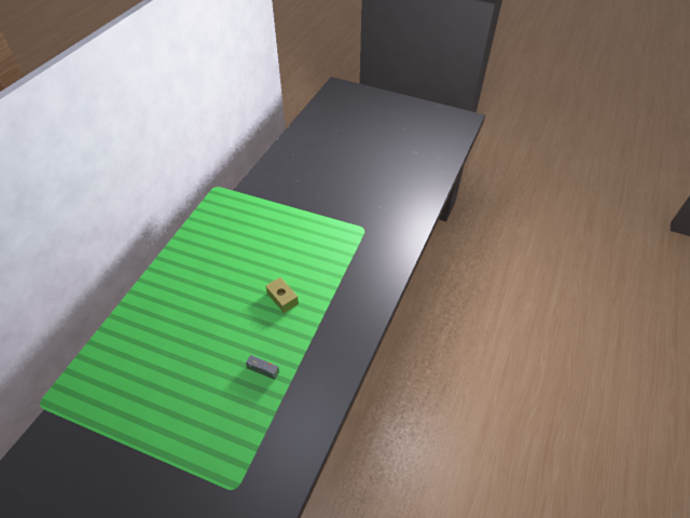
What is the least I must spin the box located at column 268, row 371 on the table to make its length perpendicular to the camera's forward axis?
24 deg

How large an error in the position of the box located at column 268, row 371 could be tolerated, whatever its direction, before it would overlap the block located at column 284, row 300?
13.0 centimetres

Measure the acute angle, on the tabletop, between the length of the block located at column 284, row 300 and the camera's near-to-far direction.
38 deg

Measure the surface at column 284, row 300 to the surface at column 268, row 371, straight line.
17.0 centimetres

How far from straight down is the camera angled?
40 deg

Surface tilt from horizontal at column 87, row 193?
90 deg

